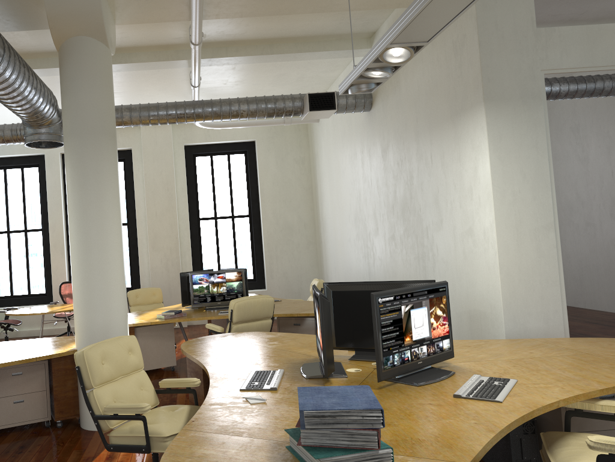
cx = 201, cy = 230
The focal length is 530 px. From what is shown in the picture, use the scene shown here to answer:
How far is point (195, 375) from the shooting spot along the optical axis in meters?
4.80

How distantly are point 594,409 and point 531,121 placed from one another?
296cm

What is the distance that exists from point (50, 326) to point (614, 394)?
33.4 ft

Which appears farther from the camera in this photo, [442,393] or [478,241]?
[478,241]

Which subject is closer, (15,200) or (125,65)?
(125,65)

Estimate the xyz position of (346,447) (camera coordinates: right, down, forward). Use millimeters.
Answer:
(554, 823, 2024)

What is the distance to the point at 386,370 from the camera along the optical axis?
10.0ft

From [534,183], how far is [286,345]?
2.69 metres

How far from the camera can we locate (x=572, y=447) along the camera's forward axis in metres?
2.61

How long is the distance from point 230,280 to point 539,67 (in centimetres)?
447

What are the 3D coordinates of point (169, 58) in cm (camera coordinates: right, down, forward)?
(-44, -242, 750)

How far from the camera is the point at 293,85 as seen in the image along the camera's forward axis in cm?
958

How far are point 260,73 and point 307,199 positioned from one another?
3749 mm

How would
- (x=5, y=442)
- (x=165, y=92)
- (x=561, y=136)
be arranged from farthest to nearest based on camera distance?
(x=561, y=136) → (x=165, y=92) → (x=5, y=442)

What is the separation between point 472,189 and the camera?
511 centimetres

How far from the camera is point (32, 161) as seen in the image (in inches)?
467

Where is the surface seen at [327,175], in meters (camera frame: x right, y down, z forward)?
(2.46, -1.08, 10.38)

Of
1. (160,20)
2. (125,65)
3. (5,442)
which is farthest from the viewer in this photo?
(125,65)

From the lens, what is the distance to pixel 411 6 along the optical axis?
10.3ft

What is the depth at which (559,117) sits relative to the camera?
10.5 meters

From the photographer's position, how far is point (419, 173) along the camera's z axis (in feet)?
20.6

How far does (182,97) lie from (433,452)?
27.9 ft

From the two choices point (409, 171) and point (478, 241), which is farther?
point (409, 171)
